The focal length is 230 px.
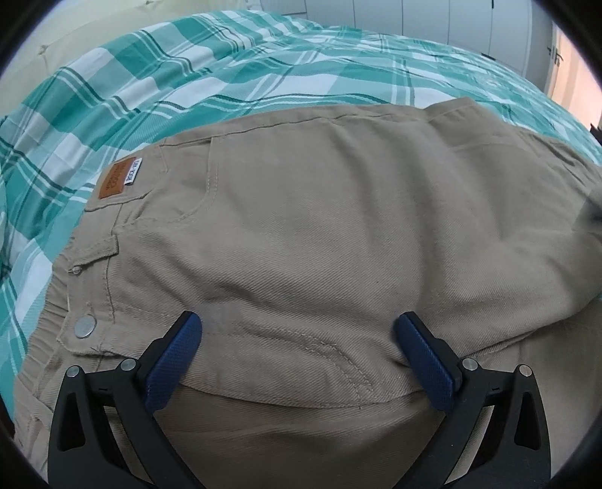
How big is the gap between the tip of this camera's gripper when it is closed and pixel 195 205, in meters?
0.092

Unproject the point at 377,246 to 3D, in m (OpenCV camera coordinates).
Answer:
(0.039, -0.001, 0.112)

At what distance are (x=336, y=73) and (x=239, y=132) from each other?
19.3 cm

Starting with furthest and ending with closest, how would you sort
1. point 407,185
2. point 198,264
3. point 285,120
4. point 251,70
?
point 251,70 > point 285,120 > point 407,185 > point 198,264

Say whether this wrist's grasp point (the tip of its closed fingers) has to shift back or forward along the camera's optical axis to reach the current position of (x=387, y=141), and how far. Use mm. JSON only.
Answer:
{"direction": "forward", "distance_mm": 22}

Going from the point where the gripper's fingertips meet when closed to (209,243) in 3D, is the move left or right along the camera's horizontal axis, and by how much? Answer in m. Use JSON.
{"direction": "left", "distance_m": 0.048}

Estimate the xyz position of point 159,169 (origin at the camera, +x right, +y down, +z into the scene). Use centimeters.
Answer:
(-11.0, -6.2, 15.2)

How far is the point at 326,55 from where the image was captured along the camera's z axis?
33.0 cm

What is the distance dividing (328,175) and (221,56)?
0.514 metres

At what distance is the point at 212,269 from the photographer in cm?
10.8

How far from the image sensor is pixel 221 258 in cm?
11.3

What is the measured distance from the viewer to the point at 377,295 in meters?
0.098

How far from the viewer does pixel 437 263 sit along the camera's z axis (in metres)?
0.102

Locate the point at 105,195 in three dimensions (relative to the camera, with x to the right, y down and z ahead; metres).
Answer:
(-0.148, -0.041, 0.130)

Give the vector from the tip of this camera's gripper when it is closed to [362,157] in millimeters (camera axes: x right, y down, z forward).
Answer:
(45, -100, 21)

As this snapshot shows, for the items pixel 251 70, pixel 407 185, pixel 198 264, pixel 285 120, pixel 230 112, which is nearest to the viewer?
pixel 198 264

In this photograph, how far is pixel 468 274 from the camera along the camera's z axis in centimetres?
9.6

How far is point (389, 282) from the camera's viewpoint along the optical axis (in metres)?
0.101

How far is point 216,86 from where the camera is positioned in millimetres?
274

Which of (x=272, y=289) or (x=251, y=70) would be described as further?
(x=251, y=70)

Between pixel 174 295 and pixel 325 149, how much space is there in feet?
0.453

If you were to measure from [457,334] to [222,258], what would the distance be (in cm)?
12.0

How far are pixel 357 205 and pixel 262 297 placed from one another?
7.3 cm

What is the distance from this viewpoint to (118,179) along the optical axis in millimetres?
141

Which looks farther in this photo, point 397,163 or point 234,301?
point 397,163

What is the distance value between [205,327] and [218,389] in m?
0.031

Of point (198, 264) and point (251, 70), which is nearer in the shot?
point (198, 264)
